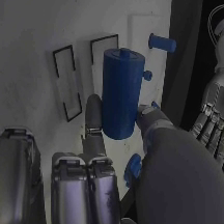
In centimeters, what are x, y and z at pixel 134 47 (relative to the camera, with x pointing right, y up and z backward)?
(3.0, 7.4, -19.0)

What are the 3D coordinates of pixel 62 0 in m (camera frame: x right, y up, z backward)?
(-0.043, 0.080, -0.107)

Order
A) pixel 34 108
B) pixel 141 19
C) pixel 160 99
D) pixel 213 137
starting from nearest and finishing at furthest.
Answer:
pixel 34 108, pixel 141 19, pixel 213 137, pixel 160 99

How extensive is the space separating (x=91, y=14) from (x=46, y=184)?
0.154m

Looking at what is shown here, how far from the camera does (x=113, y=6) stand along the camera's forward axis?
0.152 metres

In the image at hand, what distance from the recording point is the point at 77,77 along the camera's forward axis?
129 millimetres

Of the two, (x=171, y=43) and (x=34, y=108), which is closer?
(x=34, y=108)

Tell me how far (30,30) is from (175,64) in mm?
375

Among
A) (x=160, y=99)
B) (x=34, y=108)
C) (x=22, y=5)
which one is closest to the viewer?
(x=22, y=5)

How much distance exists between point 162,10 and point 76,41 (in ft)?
0.642

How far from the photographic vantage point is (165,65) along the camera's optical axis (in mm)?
304

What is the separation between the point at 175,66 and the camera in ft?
1.235

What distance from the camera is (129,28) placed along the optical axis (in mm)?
179

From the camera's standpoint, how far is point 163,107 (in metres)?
0.373

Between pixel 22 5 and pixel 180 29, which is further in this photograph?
pixel 180 29

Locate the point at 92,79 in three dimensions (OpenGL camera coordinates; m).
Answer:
(-0.019, 0.027, -0.141)

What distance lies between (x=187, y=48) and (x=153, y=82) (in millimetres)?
271

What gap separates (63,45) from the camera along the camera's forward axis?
0.121 m

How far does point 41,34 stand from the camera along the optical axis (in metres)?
0.102

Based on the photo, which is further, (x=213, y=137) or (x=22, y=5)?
(x=213, y=137)

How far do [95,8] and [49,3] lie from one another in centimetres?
5.2

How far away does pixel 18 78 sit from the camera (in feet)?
0.316

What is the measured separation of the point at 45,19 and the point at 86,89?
2.59 inches
